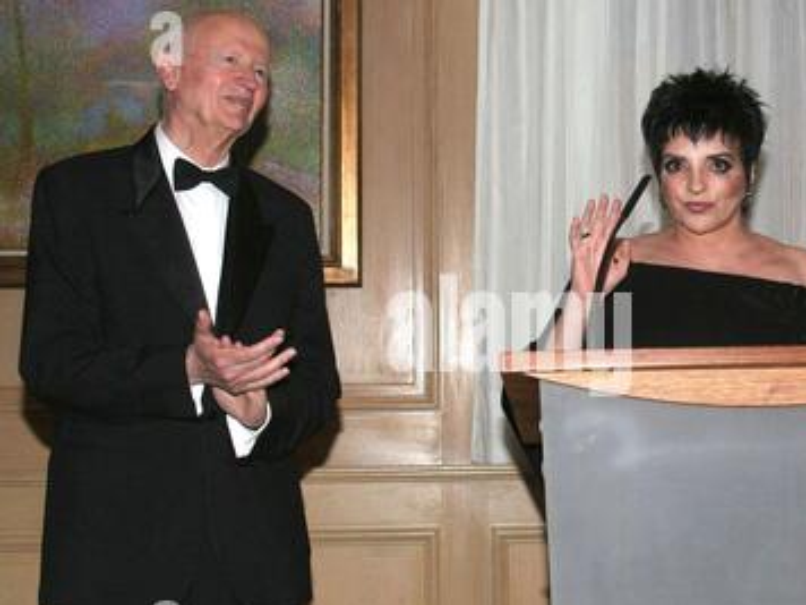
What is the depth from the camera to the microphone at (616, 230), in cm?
275.0
